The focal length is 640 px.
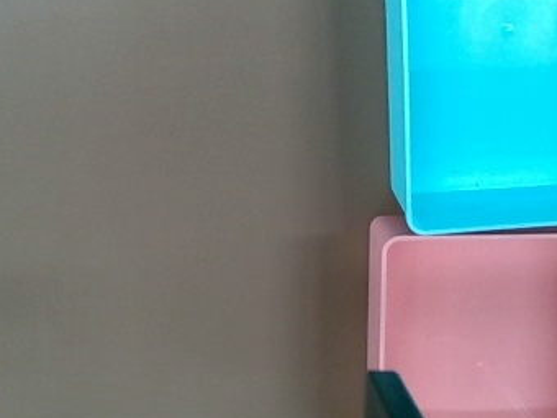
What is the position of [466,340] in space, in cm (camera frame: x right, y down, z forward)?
(18.6, 13.0, 66.3)

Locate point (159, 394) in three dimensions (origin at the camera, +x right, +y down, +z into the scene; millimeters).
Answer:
(-123, 189, 661)

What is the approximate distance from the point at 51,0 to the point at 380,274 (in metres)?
0.386

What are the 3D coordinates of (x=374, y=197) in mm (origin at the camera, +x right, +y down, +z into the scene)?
(91, -12, 622)

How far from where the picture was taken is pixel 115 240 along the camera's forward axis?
619mm

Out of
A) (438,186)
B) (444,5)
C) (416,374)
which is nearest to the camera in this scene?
(444,5)

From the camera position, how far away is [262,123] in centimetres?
59.9

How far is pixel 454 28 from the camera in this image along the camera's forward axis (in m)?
0.589

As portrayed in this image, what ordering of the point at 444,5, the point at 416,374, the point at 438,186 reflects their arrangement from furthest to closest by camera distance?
the point at 416,374, the point at 438,186, the point at 444,5

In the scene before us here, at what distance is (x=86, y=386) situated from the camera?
65.6 centimetres

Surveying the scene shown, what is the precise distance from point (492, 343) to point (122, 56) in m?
0.462

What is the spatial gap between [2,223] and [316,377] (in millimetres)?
352

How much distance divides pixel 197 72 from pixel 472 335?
0.377 m

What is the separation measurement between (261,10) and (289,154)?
5.42 inches

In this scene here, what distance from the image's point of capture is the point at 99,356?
2.127 ft

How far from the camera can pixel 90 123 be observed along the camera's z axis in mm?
590

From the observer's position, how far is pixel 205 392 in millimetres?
663

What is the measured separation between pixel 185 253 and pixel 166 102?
0.490 feet

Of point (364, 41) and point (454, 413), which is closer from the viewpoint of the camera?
point (364, 41)

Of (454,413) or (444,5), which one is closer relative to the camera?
(444,5)

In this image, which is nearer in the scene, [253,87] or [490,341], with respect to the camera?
[253,87]

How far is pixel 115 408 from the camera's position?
0.663 m

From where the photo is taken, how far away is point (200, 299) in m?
0.639
